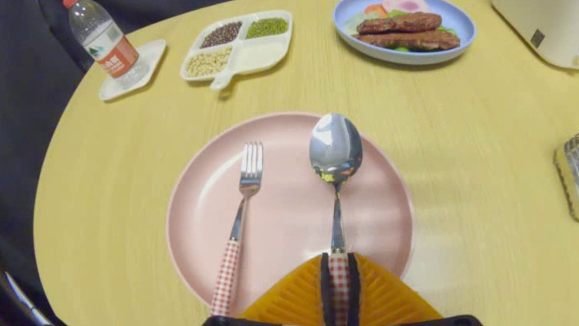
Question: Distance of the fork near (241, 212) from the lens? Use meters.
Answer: 0.224 meters from the camera.

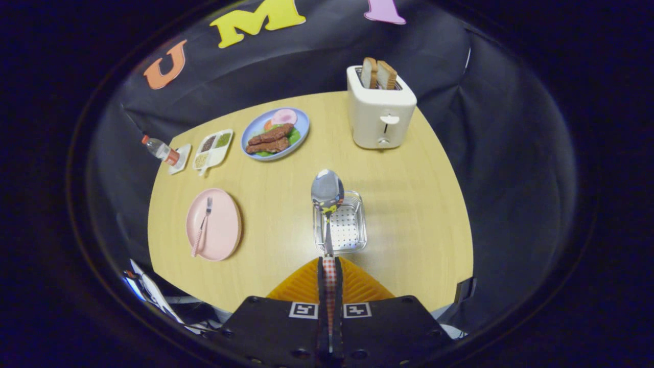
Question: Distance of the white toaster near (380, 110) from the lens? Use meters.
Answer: 0.254 meters from the camera.

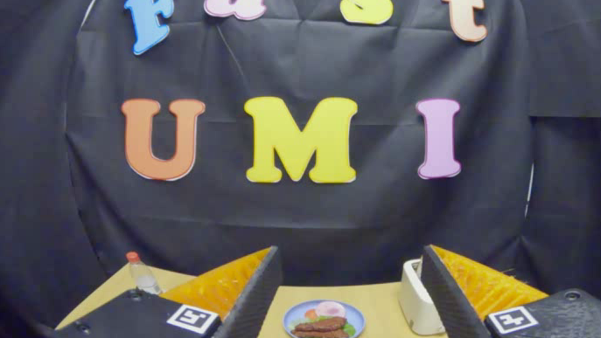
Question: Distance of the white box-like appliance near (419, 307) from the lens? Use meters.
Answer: 0.516 meters from the camera.

